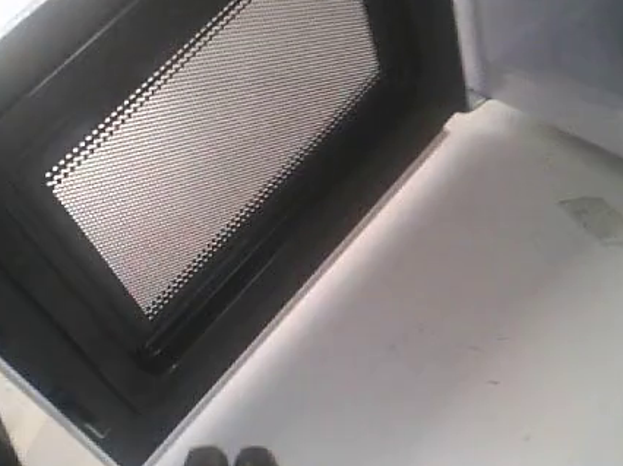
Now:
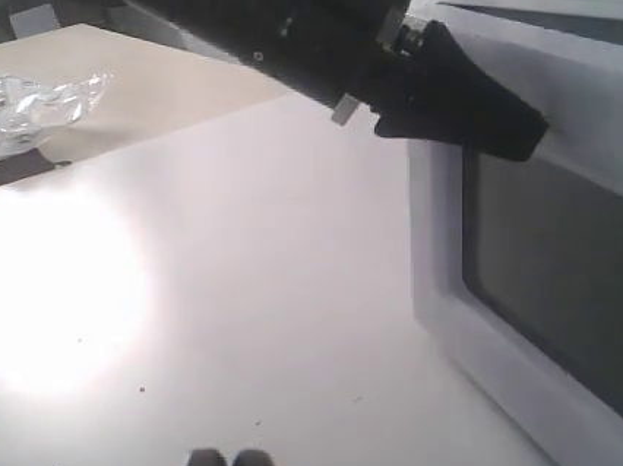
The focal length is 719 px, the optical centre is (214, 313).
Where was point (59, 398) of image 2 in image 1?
hidden
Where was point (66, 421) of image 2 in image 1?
hidden
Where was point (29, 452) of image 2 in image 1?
hidden
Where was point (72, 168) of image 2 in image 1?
out of view
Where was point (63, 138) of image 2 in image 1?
out of view
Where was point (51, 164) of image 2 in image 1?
out of view
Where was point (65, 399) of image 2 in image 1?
hidden
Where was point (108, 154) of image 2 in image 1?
out of view
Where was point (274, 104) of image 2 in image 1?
out of view
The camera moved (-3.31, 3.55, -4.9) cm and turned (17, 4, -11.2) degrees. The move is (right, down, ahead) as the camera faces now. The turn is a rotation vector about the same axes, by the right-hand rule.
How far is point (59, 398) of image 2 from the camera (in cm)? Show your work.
In image 1: hidden, so can't triangulate
Depth by eye ≈ 60.0 cm
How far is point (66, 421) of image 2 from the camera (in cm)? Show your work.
In image 1: hidden, so can't triangulate
Depth by eye ≈ 57.1 cm
